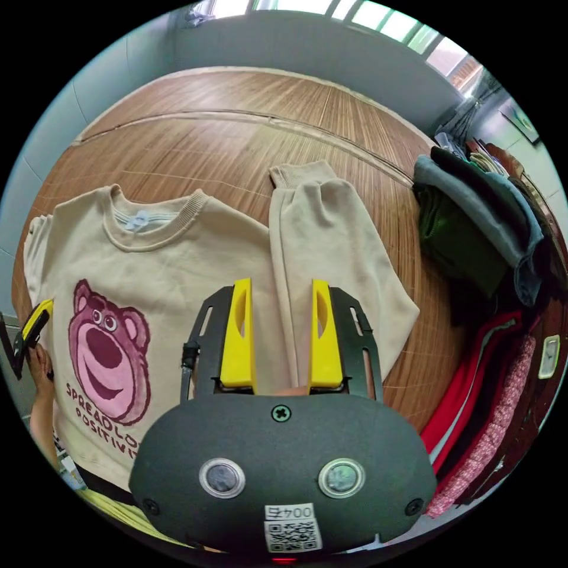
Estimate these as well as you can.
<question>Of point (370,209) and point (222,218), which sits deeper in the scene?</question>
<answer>point (370,209)</answer>
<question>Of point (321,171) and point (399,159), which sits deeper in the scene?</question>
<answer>point (399,159)</answer>
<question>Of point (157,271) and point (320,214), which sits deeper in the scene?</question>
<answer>point (320,214)</answer>
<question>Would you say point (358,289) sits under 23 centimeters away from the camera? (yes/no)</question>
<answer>yes</answer>
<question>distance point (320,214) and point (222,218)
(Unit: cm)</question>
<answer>11.4 centimeters</answer>
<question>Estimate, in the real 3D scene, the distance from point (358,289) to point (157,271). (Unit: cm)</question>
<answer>22.5 centimeters</answer>
